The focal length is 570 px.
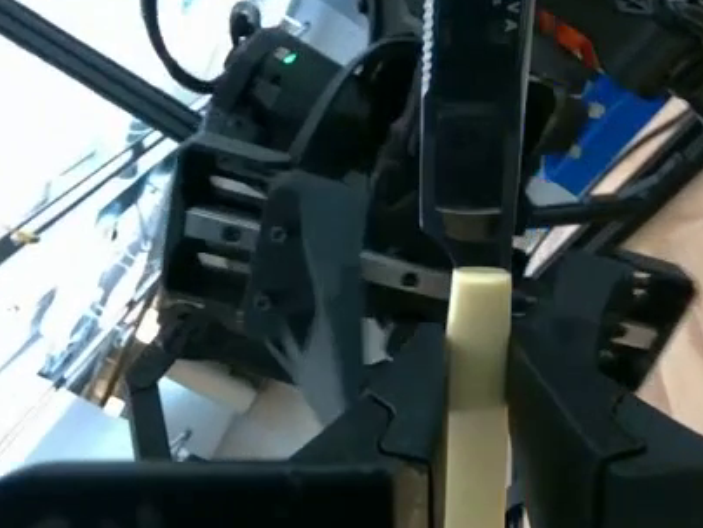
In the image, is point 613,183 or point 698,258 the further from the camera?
point 613,183

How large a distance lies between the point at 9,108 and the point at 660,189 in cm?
372.0

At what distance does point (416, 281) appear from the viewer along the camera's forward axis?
19.6cm

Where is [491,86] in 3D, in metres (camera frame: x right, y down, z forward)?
(0.020, -0.026, 0.079)

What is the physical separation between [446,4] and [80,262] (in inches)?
226.50

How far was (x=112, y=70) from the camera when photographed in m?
0.658

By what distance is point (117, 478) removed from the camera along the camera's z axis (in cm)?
3.7

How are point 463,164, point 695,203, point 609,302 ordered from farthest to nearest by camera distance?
point 695,203 → point 609,302 → point 463,164

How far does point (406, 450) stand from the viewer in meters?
0.060

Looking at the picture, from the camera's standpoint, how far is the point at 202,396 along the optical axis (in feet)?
18.311

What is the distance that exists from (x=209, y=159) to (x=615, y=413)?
0.150m

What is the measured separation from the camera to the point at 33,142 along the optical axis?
3.716 meters

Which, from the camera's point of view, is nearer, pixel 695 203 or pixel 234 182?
pixel 234 182

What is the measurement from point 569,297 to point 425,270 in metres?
0.049

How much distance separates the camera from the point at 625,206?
59.6cm

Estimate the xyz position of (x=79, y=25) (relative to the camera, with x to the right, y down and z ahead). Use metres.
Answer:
(-1.640, -1.449, 3.576)

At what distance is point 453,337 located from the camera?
9.6 cm

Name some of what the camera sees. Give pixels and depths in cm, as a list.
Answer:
- yellow handle [479, 324]: 9.4 cm
- dark serrated blade [470, 89]: 8.0 cm
